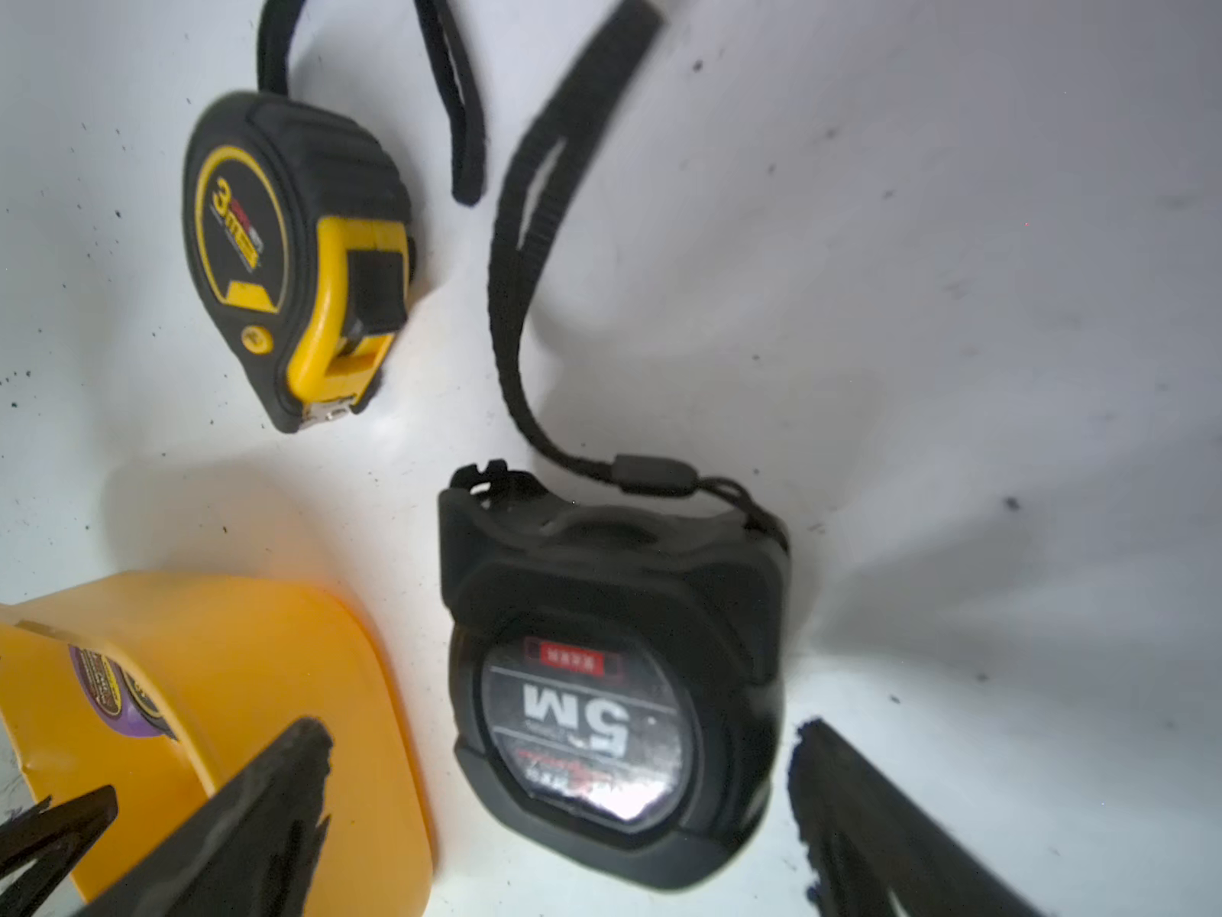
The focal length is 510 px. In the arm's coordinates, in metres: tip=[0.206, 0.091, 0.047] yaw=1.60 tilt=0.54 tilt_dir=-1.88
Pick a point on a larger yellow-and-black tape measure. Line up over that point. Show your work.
Larger yellow-and-black tape measure: at (296, 205)
Where the gripper would land: (561, 734)
Error right in the picture: about -0.070 m
Error up in the picture: about 0.092 m
Picture right, in the arm's axes = (cos(yaw), sin(yaw)) = (cos(1.60), sin(1.60)) = (-0.029, 1.000)
Picture up, in the arm's axes = (-sin(yaw), cos(yaw)) = (-1.000, -0.029)
Move = error right * picture right + error up * picture up = -0.070 * (-0.029, 1.000) + 0.092 * (-1.000, -0.029) = (-0.090, -0.073) m
Target = tip + move = (0.206, 0.091) + (-0.090, -0.073) = (0.116, 0.018) m
Distance to move = sqrt((-0.090)^2 + (-0.073)^2) = 0.116 m
Lined up before moving (within 0.02 m)? 0.116 >= 0.02, so no
